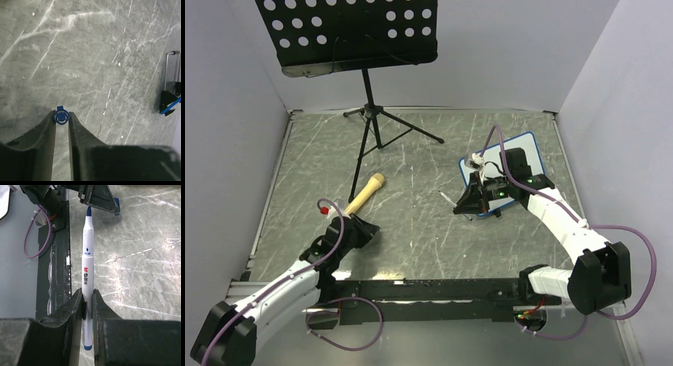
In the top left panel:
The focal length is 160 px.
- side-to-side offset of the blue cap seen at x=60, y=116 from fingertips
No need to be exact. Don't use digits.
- Left by one millimetre.
